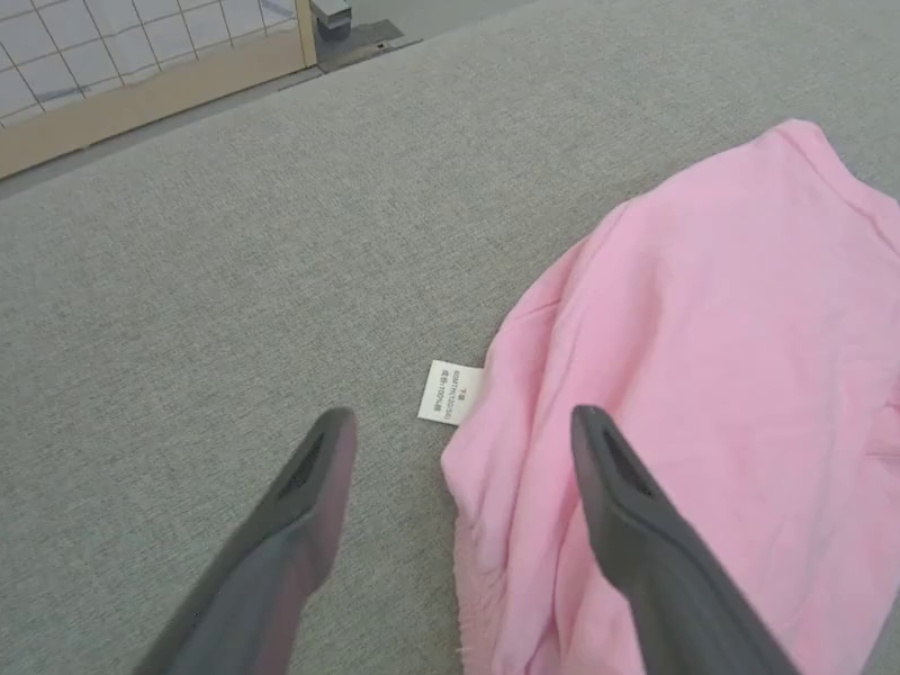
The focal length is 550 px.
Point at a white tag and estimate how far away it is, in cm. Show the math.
Location: (452, 393)
Edge pixels: (444, 423), (456, 364)
Size in pixels = √((456 - 444)² + (423 - 364)²) = 60 px
Actual size ≈ 2.6 cm
Distance from the camera = focal length × actual size / size in pixels = 550 × 2.6 / 60 = 23.8 cm
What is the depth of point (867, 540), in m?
0.215
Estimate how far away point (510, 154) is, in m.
0.301
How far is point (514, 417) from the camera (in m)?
0.220
